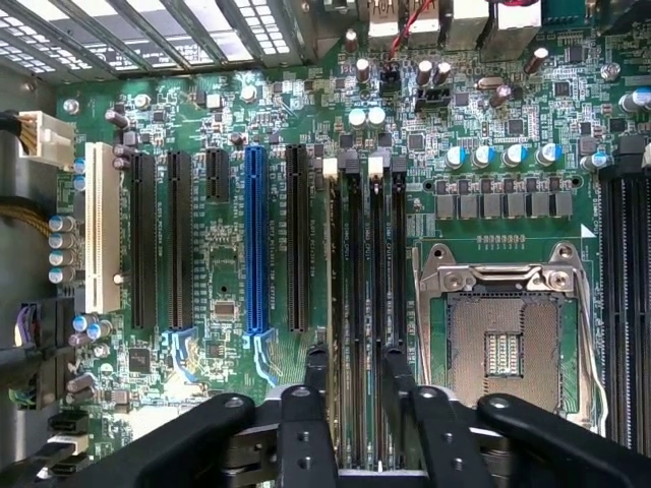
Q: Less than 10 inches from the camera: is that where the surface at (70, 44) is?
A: Yep.
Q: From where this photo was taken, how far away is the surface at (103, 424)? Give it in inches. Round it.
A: Roughly 8 inches.
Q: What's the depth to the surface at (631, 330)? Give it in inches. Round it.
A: Roughly 7 inches.
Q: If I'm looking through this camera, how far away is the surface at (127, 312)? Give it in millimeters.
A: Roughly 211 millimeters.
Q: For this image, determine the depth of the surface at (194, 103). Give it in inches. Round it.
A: Roughly 8 inches.
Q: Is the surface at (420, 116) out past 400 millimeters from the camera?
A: Nope.
